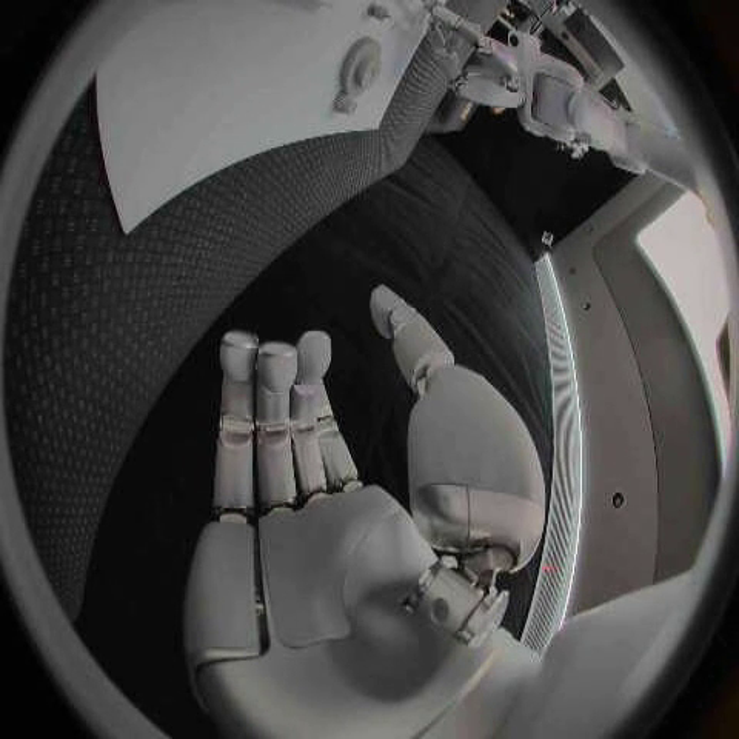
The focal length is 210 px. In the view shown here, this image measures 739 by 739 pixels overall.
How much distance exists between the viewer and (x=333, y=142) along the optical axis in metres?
0.213

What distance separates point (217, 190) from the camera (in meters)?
0.123

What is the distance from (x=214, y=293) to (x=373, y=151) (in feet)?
1.166

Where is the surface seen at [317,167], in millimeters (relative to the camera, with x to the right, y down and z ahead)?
(-65, -218, 227)

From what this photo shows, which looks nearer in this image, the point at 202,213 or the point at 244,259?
the point at 202,213

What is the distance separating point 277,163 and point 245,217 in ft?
0.189

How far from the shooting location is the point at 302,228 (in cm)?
30.6

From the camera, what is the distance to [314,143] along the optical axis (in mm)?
188

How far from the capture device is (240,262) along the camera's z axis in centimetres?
21.7

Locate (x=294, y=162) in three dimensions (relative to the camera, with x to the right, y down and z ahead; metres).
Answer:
(-0.081, -0.188, 0.185)

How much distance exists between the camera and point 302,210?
0.884ft

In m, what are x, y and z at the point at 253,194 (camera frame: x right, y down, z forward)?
(-0.115, -0.141, 0.165)

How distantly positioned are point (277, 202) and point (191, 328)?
6.29 inches

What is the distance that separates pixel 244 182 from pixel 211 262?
0.073m

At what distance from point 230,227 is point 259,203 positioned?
0.041 metres

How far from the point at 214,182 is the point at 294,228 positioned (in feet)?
0.594

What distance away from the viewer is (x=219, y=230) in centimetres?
15.3

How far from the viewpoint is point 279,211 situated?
225 mm

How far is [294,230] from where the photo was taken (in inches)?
11.35
